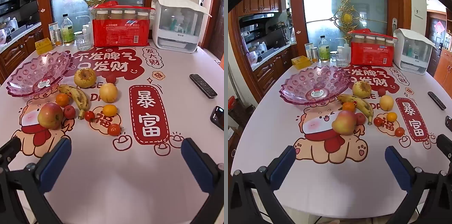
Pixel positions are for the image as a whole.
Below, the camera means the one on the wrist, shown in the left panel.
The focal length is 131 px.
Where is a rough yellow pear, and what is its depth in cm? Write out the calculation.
Position in the image: (85, 77)
Opposite edges: (85, 68), (85, 88)
Size in the image = 88 − 68 = 20 px
Actual size ≈ 6.1 cm
Depth = focal length × actual size ÷ size in the image = 131 × 6.1 ÷ 20 = 40.0 cm
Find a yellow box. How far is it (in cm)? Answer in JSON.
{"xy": [43, 45], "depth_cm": 59.6}
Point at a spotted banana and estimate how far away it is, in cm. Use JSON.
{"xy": [77, 95], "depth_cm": 33.9}
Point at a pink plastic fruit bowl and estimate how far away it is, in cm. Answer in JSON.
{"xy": [25, 75], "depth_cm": 40.5}
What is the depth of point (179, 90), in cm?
41.6
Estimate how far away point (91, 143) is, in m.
0.279
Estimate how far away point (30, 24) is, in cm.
138.8
